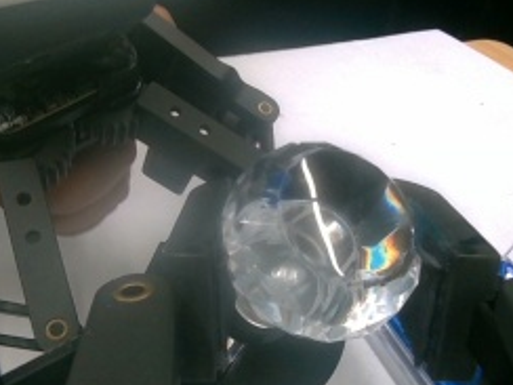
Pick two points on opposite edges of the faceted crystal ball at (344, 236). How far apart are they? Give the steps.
True size ≈ 3.4 cm
Edges: (228, 259), (412, 224)
Size in the image = sqrt((412 - 228)^2 + (259 - 224)^2) = 187 px
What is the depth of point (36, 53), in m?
0.108
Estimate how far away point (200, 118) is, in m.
0.135
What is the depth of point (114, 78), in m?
0.123
